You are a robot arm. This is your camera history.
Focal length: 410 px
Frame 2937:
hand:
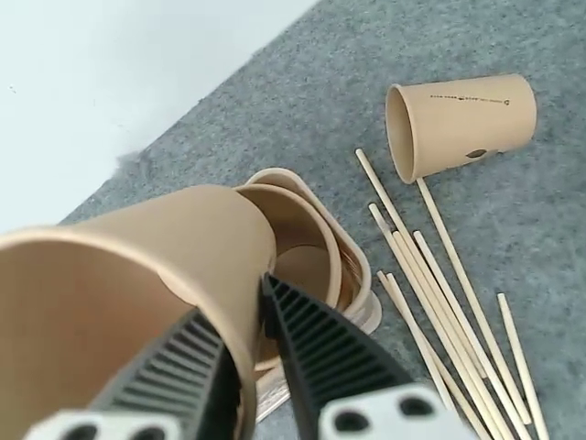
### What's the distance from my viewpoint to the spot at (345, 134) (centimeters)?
about 36.1 cm

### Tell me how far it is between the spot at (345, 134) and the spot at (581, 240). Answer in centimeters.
about 19.3 cm

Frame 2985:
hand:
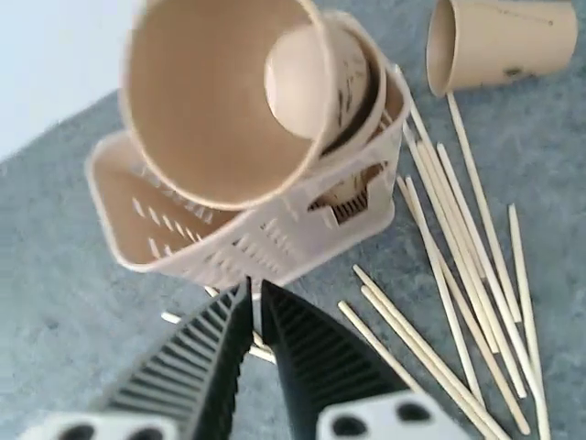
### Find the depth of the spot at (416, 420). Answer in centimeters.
about 7.3 cm

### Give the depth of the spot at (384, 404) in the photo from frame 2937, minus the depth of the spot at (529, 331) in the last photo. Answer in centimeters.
-20.3 cm

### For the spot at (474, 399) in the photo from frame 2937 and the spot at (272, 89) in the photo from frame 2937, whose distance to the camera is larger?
the spot at (272, 89) in the photo from frame 2937

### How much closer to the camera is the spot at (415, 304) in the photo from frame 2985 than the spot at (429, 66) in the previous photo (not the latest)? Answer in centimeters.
6.0 cm

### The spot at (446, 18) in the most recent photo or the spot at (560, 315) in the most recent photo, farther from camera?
the spot at (446, 18) in the most recent photo

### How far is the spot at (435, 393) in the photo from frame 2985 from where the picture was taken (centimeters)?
about 28.3 cm

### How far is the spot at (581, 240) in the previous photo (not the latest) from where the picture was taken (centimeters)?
about 29.1 cm

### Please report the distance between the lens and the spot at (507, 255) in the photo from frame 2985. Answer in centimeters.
about 29.8 cm

